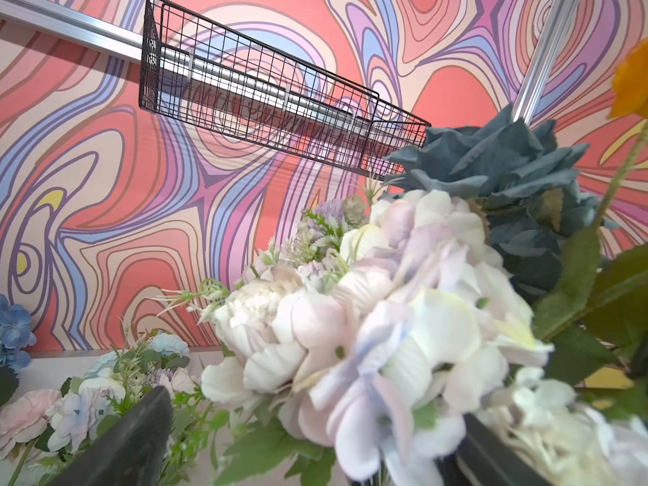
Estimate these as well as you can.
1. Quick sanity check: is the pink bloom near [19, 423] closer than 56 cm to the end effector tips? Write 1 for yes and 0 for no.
1
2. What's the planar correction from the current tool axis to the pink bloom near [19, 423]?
left by 30.2 cm; down by 21.3 cm
